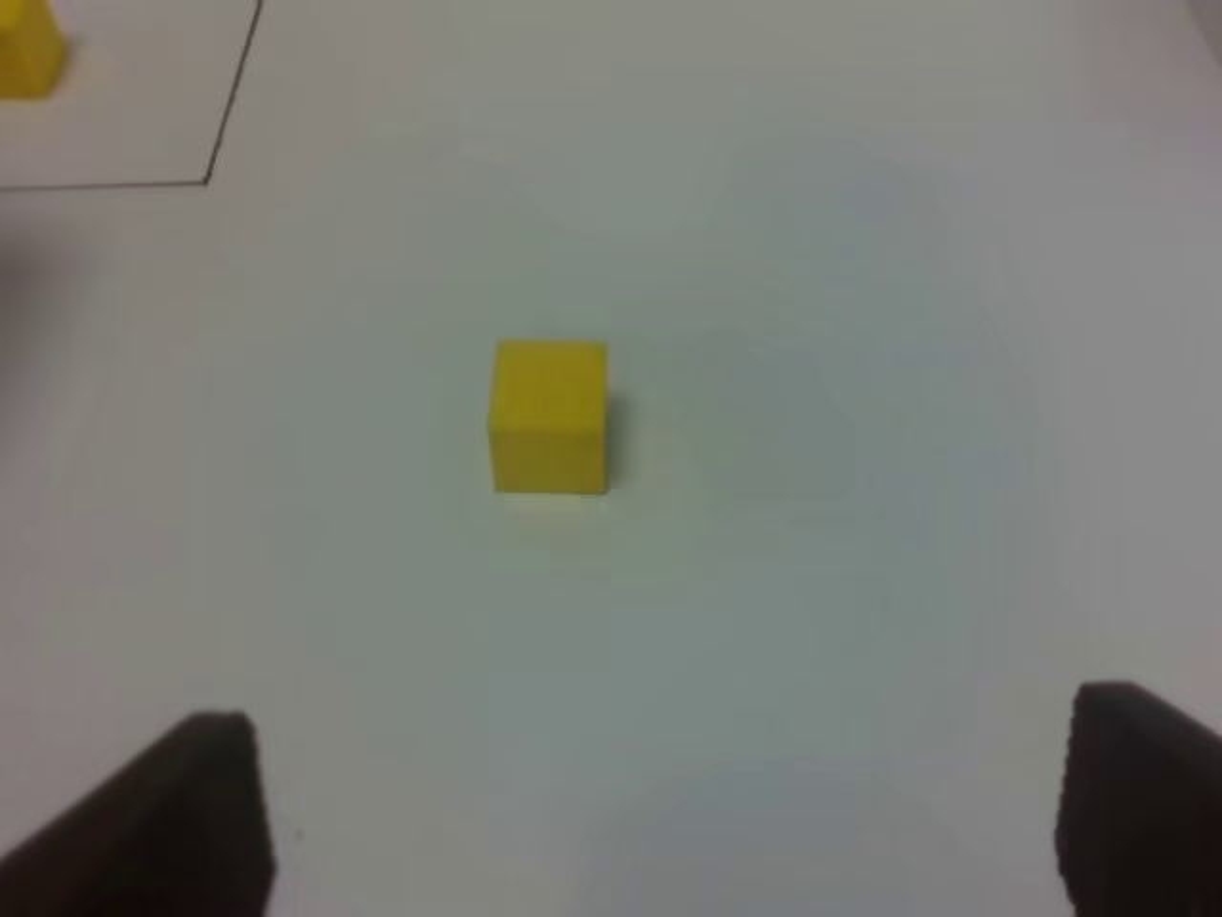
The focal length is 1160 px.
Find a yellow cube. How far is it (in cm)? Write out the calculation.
Position in the image: (548, 383)
Endpoints: (547, 341), (547, 491)
Size in pixels = 491 - 341 = 150 px
Real size ~ 5.3 cm
Distance = focal length * real size / size in pixels = 1160 * 5.3 / 150 = 41.0 cm
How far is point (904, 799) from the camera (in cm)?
34.8
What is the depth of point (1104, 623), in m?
0.386
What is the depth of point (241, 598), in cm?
38.6
